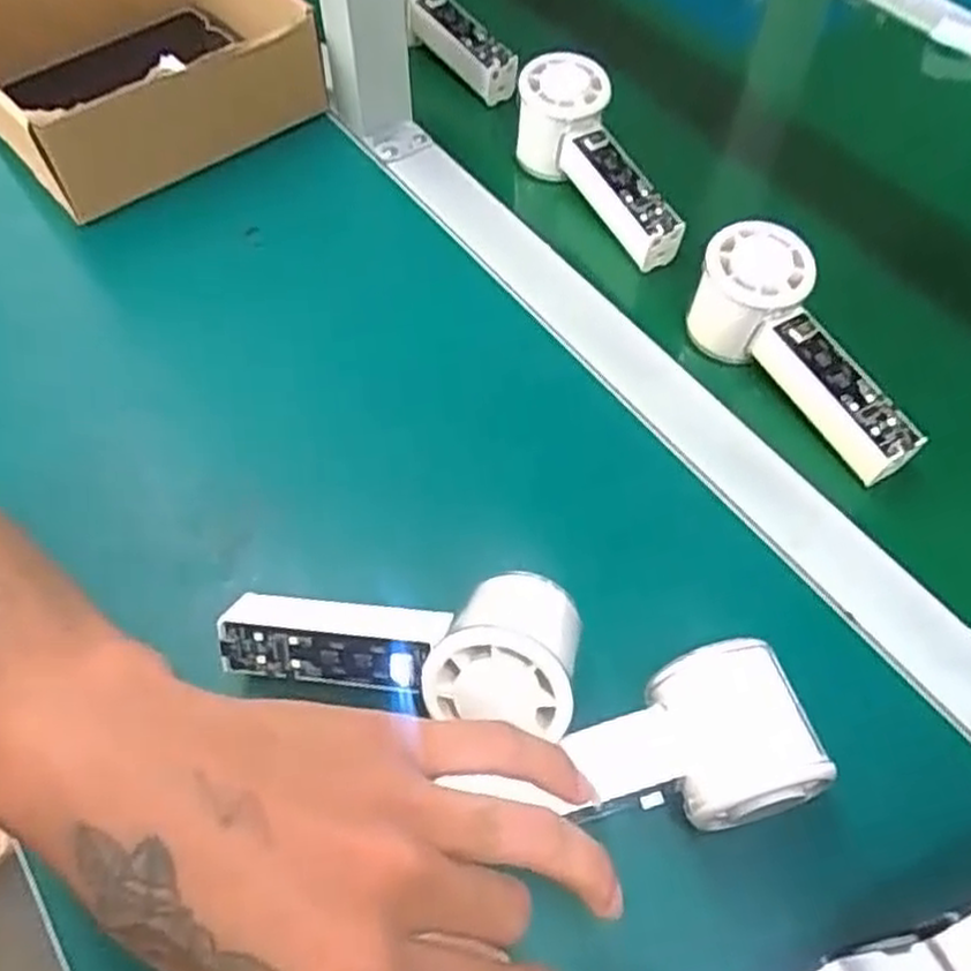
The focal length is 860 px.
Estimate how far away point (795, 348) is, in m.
0.423
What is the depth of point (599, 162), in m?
0.503
